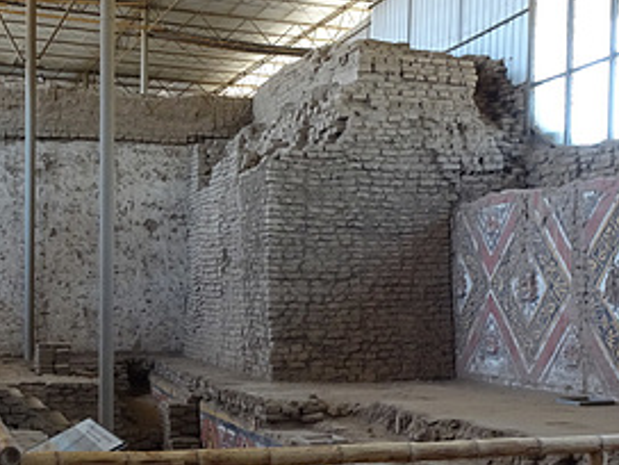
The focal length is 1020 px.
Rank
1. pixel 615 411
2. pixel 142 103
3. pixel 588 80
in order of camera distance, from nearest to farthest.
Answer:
pixel 615 411
pixel 588 80
pixel 142 103

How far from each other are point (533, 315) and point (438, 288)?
2191 mm

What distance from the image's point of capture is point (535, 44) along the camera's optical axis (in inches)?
675

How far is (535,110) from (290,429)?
827cm

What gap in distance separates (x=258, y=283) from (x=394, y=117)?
9.92ft

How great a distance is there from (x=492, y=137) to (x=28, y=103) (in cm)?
718

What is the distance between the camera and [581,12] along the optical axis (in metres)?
16.2

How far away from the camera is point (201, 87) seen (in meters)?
32.3

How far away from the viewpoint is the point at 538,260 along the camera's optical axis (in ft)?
41.4

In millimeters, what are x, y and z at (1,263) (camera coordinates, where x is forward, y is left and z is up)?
(18348, 5530, -560)

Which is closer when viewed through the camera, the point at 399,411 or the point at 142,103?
the point at 399,411

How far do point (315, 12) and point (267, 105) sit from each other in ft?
27.4

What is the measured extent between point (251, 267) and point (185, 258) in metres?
4.85

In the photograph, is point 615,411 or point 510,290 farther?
point 510,290

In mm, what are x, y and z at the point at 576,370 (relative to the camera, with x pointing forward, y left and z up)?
(11754, -3084, -1592)

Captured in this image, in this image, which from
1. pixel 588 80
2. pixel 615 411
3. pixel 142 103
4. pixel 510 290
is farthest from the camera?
pixel 142 103

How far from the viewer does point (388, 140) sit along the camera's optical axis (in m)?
14.5

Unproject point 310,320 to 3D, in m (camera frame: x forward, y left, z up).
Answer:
(13.97, -0.02, -1.20)

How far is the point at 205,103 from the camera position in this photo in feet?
64.7

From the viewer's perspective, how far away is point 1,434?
3.68 m

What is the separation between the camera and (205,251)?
1744 cm

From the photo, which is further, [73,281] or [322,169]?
[73,281]

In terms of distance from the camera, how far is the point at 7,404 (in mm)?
11884
